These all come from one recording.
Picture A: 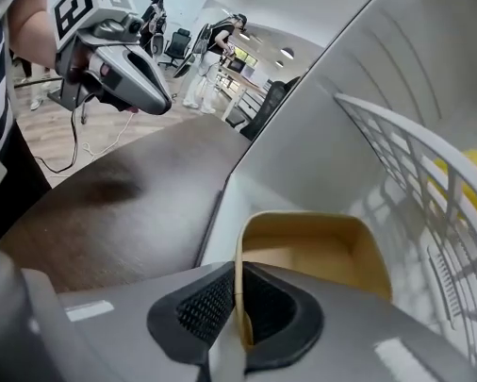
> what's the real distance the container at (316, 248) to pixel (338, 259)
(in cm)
approx 3.4 cm
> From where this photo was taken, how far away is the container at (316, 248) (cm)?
It's 14.0 cm away.
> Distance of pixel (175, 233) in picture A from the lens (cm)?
17.3 cm from the camera.
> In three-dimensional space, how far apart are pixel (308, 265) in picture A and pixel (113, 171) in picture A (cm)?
My estimate is 28.3 cm.
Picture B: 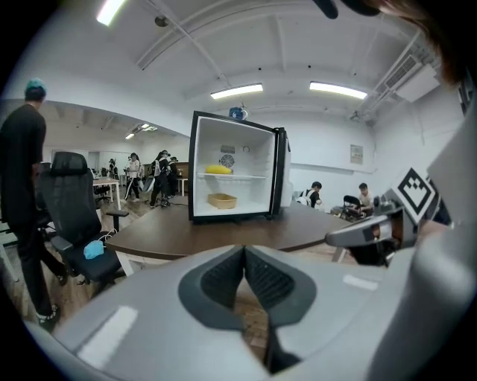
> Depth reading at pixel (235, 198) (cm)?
The camera is 58.8 cm from pixel (235, 198).
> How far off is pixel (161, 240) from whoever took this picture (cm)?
Approximately 32.6 cm.
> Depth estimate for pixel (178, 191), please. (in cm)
About 406.2 cm from the camera.
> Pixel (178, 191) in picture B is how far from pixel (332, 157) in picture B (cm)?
About 554.0 cm.
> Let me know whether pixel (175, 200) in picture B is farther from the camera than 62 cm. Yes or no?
Yes.
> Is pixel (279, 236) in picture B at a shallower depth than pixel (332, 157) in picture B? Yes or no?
Yes.
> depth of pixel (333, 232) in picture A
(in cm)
About 14.2 cm from the camera.
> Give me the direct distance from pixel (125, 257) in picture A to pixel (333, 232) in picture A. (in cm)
That's roughly 23.3 cm.
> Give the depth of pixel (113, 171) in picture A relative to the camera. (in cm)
I'd estimate 17.1 cm.
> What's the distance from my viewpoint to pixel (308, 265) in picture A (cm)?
13.5 cm.
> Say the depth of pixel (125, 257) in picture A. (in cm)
12.4 cm or so.
